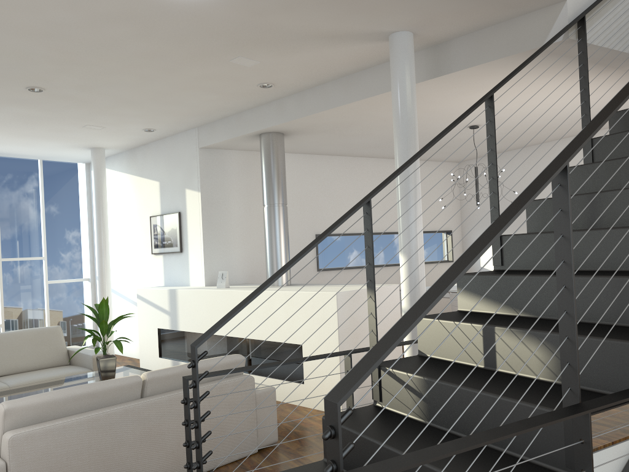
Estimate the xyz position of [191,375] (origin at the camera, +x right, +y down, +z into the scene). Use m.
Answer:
(-0.41, 0.42, 1.83)

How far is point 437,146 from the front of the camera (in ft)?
19.2

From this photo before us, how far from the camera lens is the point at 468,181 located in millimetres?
6938

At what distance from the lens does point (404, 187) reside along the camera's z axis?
3219 mm

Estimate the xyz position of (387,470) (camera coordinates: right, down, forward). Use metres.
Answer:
(0.14, 0.41, 1.02)

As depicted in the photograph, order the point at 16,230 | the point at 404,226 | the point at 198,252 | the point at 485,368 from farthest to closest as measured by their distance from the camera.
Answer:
the point at 16,230 → the point at 198,252 → the point at 404,226 → the point at 485,368

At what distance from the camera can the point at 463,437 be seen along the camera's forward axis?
1.18 meters

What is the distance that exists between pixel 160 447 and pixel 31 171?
506cm

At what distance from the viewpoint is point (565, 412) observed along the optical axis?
1.32 meters

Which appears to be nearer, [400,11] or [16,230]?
[400,11]

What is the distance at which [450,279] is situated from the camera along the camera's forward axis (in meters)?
1.21

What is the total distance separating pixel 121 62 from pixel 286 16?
1.23m

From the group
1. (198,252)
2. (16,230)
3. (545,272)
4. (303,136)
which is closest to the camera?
(545,272)

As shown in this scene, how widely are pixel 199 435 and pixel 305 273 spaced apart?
4.13 m

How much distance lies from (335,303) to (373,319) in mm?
1582

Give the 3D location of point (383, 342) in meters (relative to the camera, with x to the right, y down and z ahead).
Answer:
(0.14, 0.19, 1.14)

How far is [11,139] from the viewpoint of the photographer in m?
5.45

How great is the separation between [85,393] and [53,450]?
26 cm

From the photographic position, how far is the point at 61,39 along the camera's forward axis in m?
3.09

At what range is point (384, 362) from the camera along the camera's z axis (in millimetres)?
2215

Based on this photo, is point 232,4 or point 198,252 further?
point 198,252

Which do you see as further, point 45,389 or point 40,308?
point 40,308

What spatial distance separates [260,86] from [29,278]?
13.5ft
